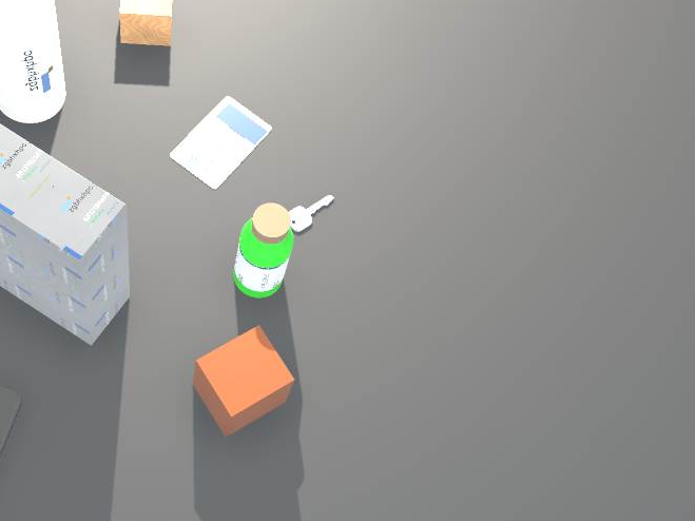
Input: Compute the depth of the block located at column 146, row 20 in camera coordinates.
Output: 96.8 centimeters.
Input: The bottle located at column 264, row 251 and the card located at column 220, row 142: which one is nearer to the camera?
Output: The bottle.
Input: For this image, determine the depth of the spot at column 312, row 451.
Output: 87.2 centimeters.
